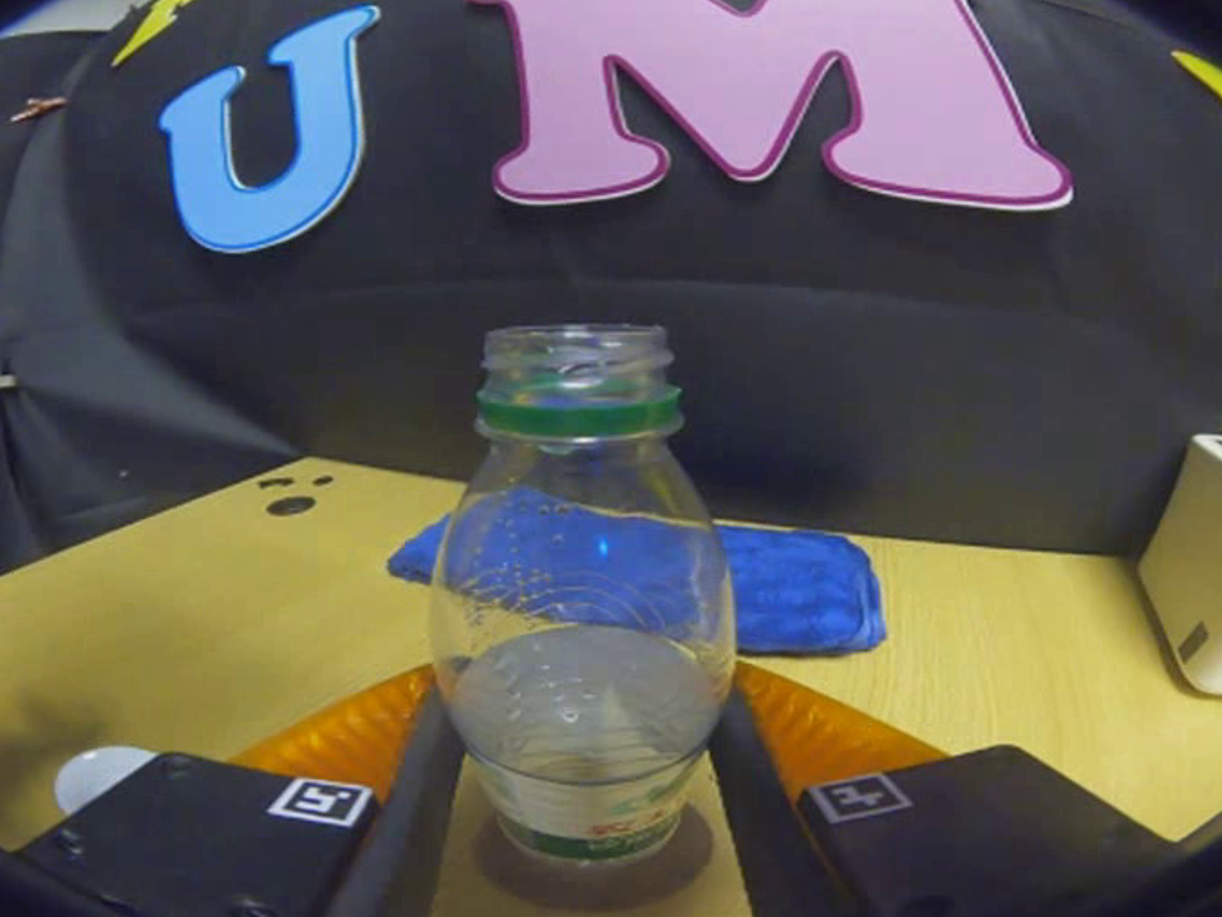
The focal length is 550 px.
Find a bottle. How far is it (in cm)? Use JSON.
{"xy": [582, 576], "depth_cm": 9.7}
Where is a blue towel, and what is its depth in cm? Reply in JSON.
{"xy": [807, 597], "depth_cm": 32.8}
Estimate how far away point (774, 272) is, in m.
0.349
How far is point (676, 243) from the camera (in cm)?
36.1
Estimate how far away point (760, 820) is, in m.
0.078
